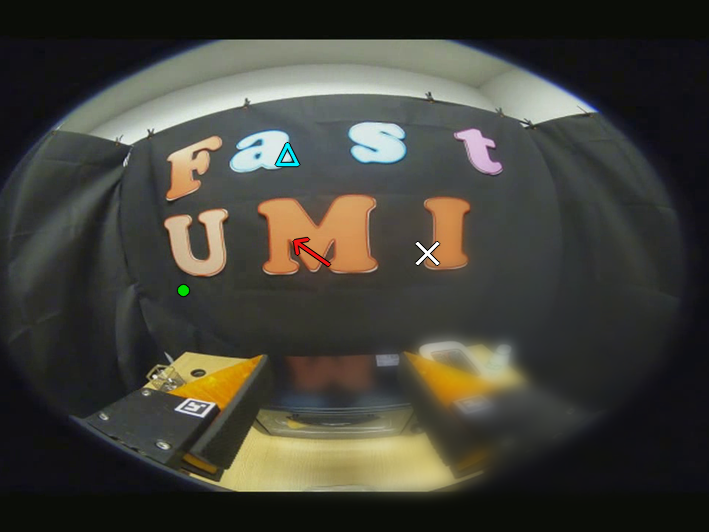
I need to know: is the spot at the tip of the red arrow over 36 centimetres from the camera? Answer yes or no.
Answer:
yes
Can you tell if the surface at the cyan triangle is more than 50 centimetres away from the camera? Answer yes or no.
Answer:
yes
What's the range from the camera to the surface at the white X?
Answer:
78 centimetres
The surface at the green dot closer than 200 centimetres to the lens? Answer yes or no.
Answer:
yes
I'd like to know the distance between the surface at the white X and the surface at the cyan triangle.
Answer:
60 centimetres
